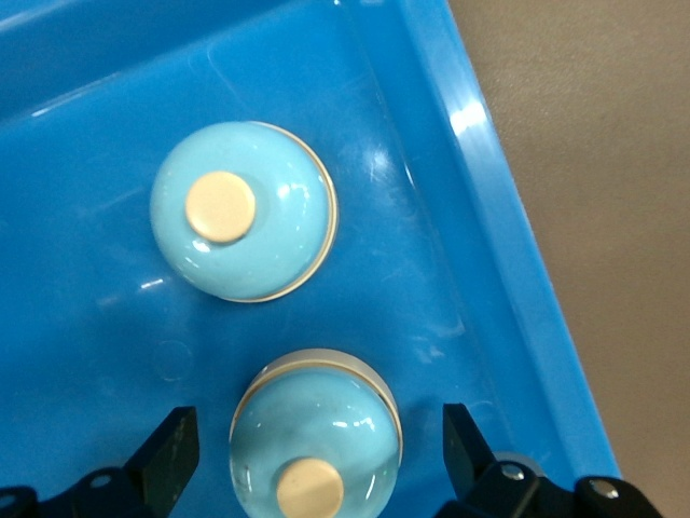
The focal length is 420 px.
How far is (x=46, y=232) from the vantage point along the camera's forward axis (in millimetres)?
162

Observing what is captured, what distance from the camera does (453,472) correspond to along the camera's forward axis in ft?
0.443

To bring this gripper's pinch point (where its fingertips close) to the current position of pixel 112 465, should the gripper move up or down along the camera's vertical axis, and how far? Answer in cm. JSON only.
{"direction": "down", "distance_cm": 2.4}

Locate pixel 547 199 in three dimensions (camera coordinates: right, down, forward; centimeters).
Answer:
(7.8, -2.4, 16.2)

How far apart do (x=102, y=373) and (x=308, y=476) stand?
98 mm

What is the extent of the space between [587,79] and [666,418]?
0.139 m

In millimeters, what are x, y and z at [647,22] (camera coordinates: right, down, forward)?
(114, -91, 158)

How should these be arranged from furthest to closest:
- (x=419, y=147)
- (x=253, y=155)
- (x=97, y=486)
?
(x=419, y=147) > (x=253, y=155) > (x=97, y=486)

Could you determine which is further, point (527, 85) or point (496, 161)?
point (527, 85)

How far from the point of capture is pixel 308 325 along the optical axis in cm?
16.4

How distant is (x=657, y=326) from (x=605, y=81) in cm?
9.9

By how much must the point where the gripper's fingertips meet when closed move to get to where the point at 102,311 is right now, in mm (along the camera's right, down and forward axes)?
(-86, -40, 0)

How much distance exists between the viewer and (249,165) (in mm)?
125

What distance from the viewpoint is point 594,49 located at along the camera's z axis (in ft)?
0.521

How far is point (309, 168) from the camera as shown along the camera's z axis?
0.135 m

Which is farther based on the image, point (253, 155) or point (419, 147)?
point (419, 147)

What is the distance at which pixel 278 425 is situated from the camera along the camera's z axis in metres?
0.132

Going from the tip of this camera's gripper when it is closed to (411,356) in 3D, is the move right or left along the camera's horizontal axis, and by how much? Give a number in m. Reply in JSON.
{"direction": "right", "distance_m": 0.036}

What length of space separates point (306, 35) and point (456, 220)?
3.51 inches

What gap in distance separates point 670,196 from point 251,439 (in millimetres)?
180

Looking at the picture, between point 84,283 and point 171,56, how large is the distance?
9.4cm

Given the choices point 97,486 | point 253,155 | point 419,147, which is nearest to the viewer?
point 97,486

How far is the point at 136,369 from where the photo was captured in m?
0.166

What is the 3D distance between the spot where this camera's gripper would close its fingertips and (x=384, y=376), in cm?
2.9

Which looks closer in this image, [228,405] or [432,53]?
[432,53]

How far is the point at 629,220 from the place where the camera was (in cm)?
16.3

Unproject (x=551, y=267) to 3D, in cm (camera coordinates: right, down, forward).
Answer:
(8.0, 0.3, 16.4)
